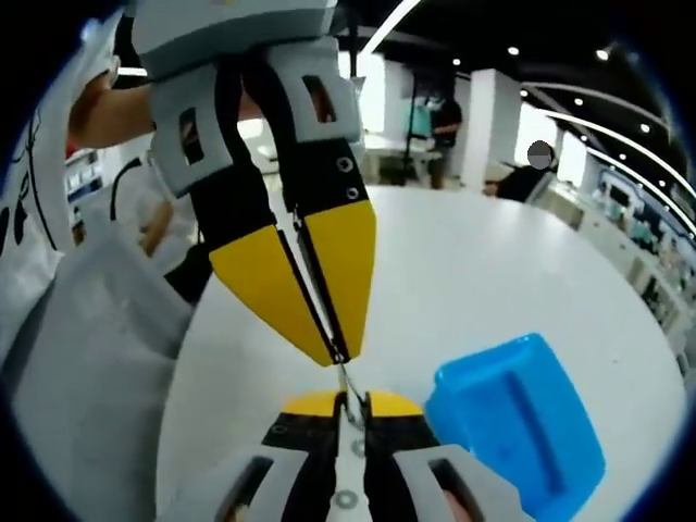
- From this vantage point, how far off is the spot at pixel <394, 269>? Use cm.
- I'd say 32.0 cm.
- How far away from the viewer does the spot at pixel <405, 249> sit? Use cm.
- The depth is 36.5 cm.
- Depth-wise, which is further back, the spot at pixel <488, 228> or the spot at pixel <322, 424>?
- I'd go with the spot at pixel <488, 228>.
